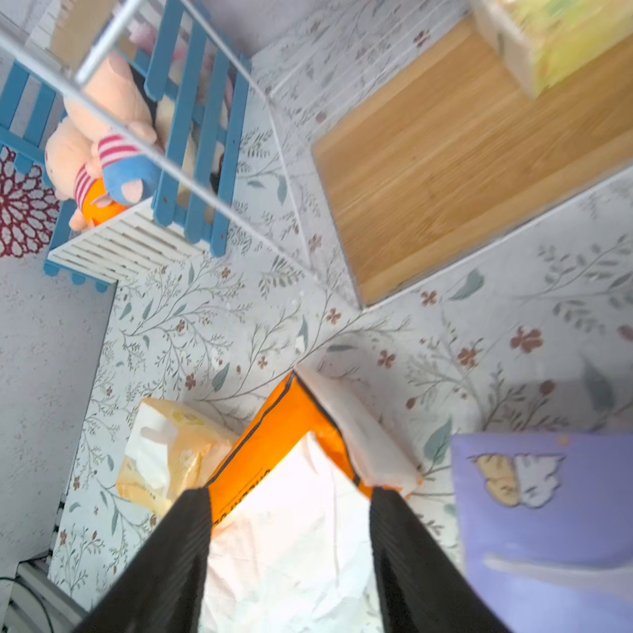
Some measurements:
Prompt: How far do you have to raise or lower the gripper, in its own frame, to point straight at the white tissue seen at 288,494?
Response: 4.2 inches down

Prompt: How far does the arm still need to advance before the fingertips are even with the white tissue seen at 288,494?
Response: 3.4 inches

